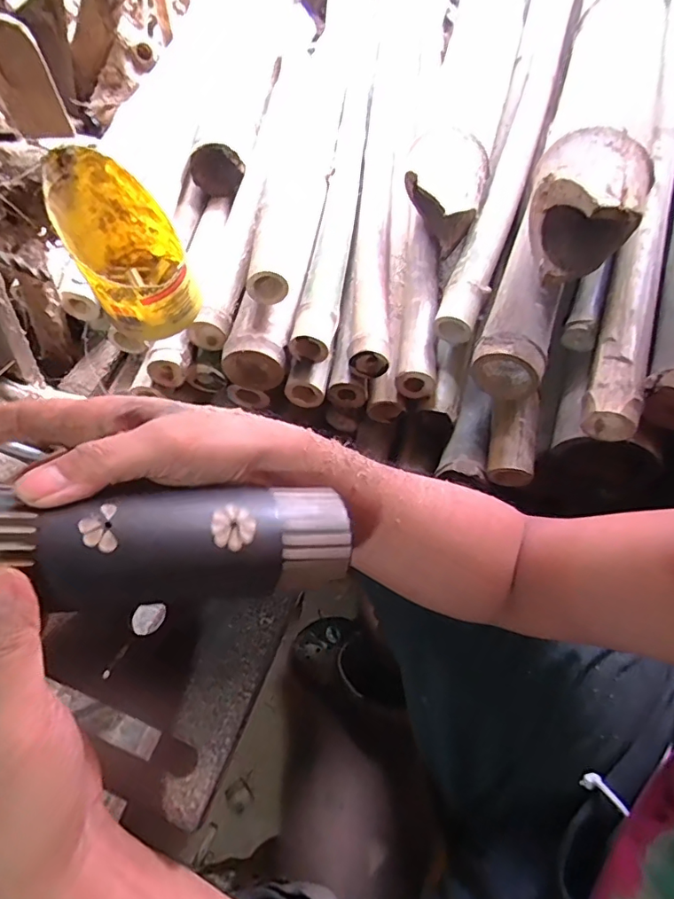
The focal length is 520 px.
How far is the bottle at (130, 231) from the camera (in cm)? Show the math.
Opposite edges: (63, 145), (178, 334)
Physical span ≈ 19.7 cm
Span in the image = √((178 − 63)² + (334 − 145)²) = 221 px
Distance from the camera = focal length × physical span / span in the image = 520 × 19.7 / 221 = 46.4 cm
